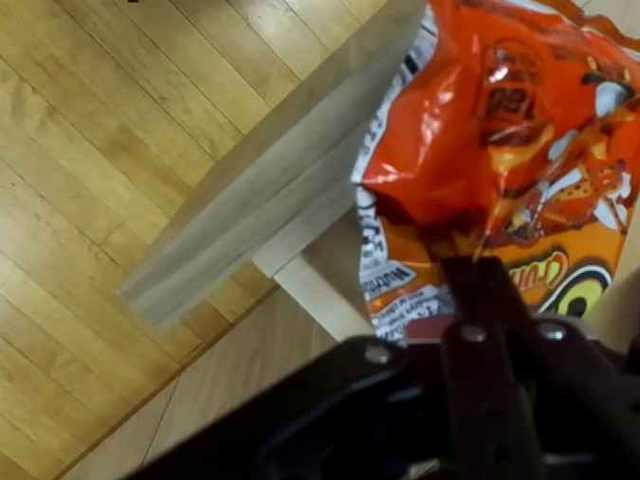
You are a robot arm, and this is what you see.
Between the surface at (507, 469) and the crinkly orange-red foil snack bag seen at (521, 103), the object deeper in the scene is the crinkly orange-red foil snack bag seen at (521, 103).
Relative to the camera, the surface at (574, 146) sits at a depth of 14.8 cm.
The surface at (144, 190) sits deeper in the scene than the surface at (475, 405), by 94.8 cm.
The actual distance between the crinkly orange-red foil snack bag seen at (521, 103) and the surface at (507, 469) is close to 8.1 cm.
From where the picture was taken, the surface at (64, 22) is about 99.0 cm away.
